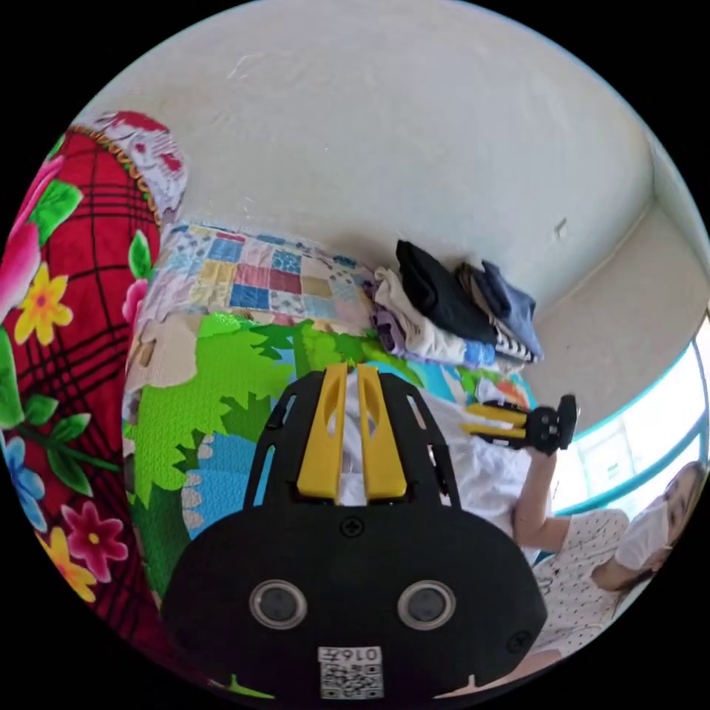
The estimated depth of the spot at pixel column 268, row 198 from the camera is 39.9 cm.
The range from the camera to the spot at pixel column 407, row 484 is 6.2 cm.
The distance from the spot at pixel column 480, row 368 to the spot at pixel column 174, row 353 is 93.1 cm.
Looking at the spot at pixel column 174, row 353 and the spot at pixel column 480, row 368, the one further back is the spot at pixel column 480, row 368.
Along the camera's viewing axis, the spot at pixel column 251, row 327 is 32.9 cm out.
